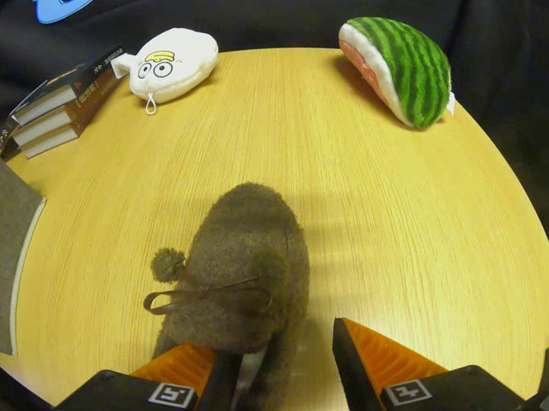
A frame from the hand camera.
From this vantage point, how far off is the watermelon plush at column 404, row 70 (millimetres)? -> 244 millimetres
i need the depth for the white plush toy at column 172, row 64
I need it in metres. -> 0.334 metres
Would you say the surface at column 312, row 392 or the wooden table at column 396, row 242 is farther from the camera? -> the wooden table at column 396, row 242
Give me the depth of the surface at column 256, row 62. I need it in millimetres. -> 467 millimetres
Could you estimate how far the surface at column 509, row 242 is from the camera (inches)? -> 7.7 inches
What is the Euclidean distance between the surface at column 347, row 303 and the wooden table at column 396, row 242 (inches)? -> 3.0 inches
